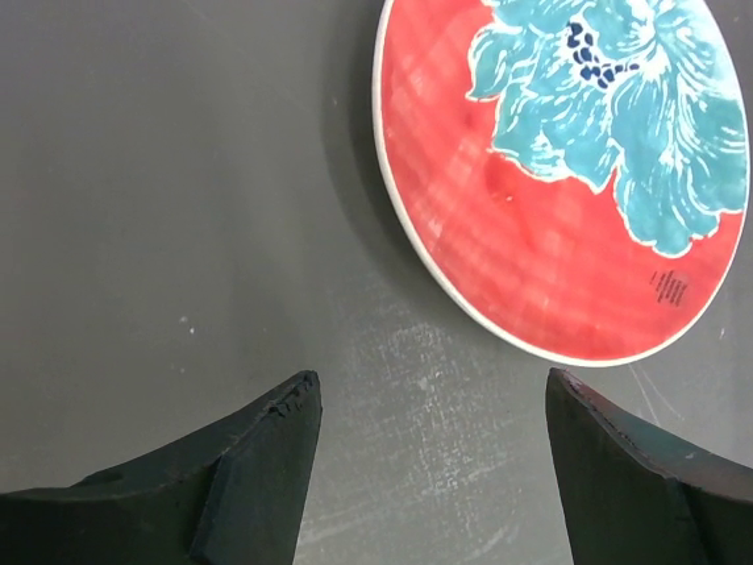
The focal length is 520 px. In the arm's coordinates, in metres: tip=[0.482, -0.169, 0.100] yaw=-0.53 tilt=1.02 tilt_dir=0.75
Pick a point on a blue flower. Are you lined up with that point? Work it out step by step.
Blue flower: pixel (607, 86)
Spot straight below the gripper: (359, 376)
Error right in the picture: about 0.125 m
Error up in the picture: about 0.146 m
Picture right, in the arm's axes = (cos(yaw), sin(yaw)) = (cos(-0.53), sin(-0.53)) = (0.863, -0.506)
Picture up, in the arm's axes = (-sin(yaw), cos(yaw)) = (0.506, 0.863)
Move = error right * picture right + error up * picture up = 0.125 * (0.863, -0.506) + 0.146 * (0.506, 0.863) = (0.182, 0.063) m
Goal = tip + move = (0.482, -0.169) + (0.182, 0.063) = (0.664, -0.106) m
Length of the move = sqrt(0.182^2 + 0.063^2) = 0.193 m
Lined up (within 0.02 m)? 0.193 >= 0.02, so no
